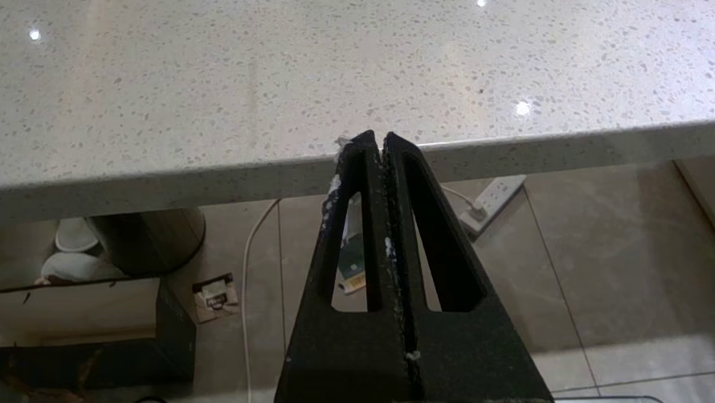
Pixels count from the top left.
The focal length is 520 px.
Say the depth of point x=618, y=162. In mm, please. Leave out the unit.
329

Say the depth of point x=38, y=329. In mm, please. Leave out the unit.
924

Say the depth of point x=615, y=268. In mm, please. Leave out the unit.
1198

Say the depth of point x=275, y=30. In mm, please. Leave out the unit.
345

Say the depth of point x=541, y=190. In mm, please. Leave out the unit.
1312

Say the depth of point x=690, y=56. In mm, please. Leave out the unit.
341

